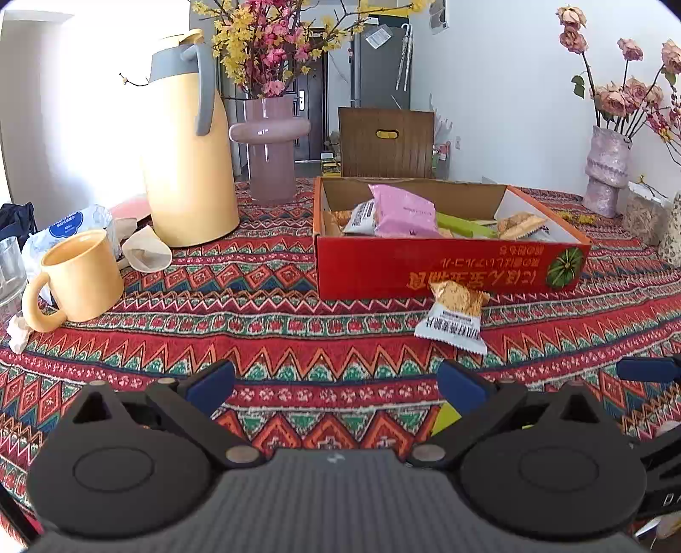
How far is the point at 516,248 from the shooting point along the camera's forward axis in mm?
282

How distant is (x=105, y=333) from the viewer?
261 mm

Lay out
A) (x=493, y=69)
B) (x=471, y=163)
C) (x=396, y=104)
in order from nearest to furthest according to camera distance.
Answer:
(x=493, y=69)
(x=471, y=163)
(x=396, y=104)

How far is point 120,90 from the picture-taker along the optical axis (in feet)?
6.041

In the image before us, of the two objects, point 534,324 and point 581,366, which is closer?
point 581,366

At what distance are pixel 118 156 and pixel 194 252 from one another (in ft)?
8.682

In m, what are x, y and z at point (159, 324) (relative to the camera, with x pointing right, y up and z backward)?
(-0.175, -0.040, -0.277)

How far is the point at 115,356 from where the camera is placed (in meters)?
0.237

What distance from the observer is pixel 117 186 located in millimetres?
2272

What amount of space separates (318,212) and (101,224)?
30.3 cm

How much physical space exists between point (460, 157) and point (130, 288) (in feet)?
6.554

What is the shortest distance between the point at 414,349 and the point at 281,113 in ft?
1.496

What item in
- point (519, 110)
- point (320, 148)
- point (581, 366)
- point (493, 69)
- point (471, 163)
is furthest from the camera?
point (320, 148)

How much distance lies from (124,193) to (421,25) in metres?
3.036

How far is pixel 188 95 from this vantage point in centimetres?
32.4

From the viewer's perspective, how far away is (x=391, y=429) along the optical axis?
0.191 meters

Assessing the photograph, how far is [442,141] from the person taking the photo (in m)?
2.082

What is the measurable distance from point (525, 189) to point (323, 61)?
438.9 cm

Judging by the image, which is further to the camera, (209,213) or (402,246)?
(209,213)

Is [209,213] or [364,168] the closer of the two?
[209,213]

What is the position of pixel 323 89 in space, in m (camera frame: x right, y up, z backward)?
(-0.196, 2.862, -4.062)

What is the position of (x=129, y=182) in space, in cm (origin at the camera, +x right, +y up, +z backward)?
(-182.5, 88.8, -225.9)

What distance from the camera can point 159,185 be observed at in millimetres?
373
